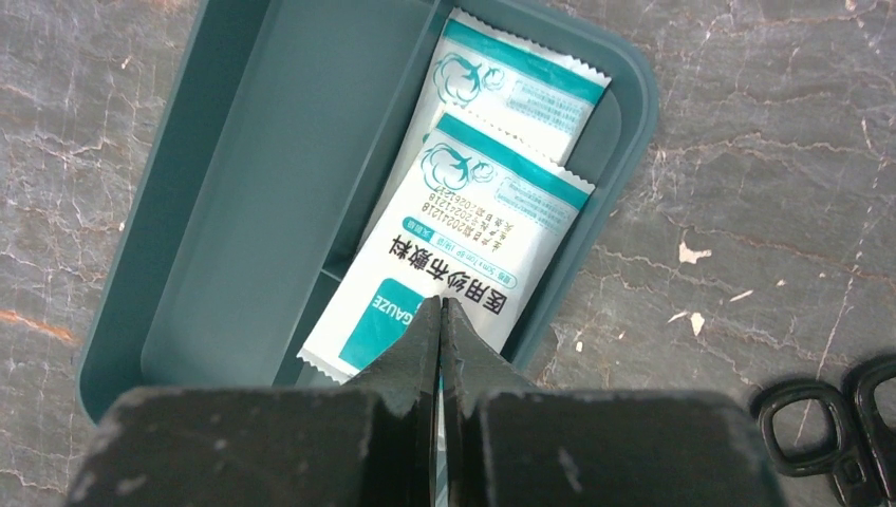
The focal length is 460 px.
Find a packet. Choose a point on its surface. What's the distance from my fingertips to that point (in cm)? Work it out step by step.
Where the fingertips would meet: pixel (440, 306), depth ≈ 15.0 cm
Packet: pixel (486, 203), depth ≈ 15.6 cm
Forward = object depth - fingertip depth = 15.6 - 15.0 = 0.6 cm
Right of the fingertips ≈ 1.6 cm
Down from the fingertips ≈ -3.4 cm
Distance = √(forward² + right² + down²) = √(0.6² + 1.6² + (-3.4)²) = 3.8 cm
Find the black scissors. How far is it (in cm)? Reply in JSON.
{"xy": [857, 456], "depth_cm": 15.4}
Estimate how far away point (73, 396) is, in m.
0.223
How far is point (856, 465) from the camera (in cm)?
15.5
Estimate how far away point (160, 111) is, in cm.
19.7
